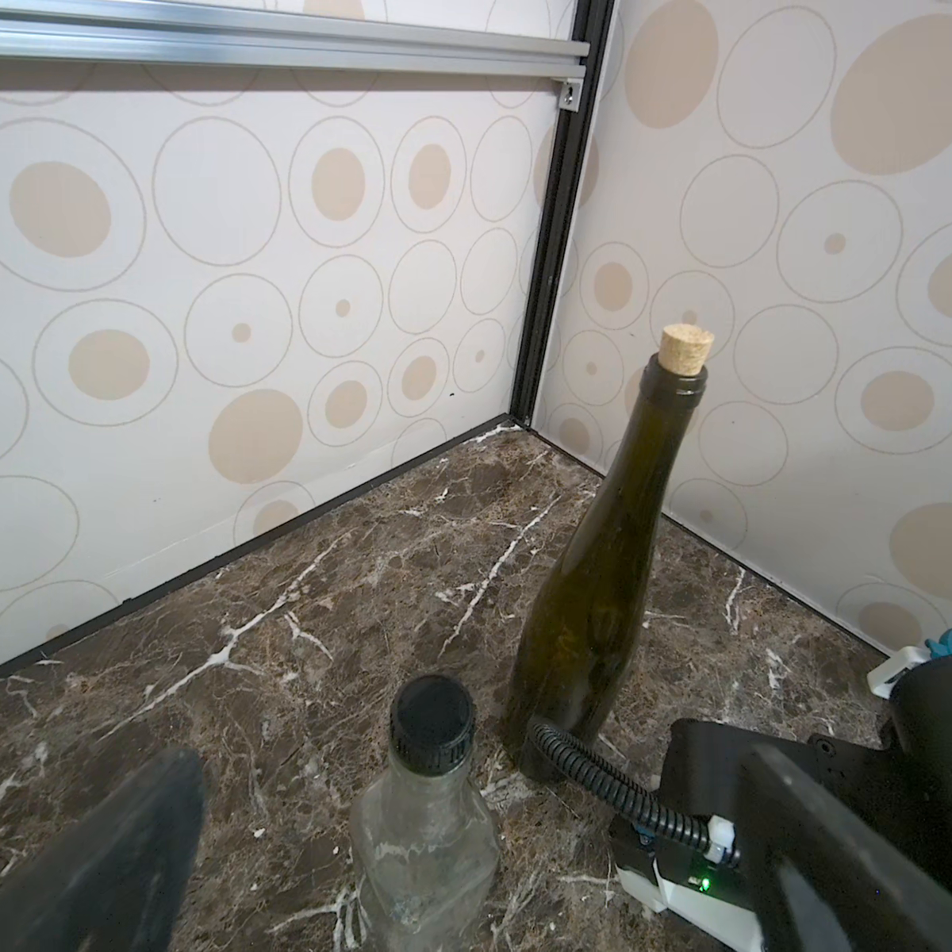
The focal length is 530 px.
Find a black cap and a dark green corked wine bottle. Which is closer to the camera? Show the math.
Black cap: at (434, 727), depth ≈ 17.0 cm
Dark green corked wine bottle: at (599, 593), depth ≈ 31.2 cm
Depths: 17.0 < 31.2
Closer to the camera: black cap
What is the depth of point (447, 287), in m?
0.659
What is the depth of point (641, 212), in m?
0.646
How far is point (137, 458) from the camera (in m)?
0.489
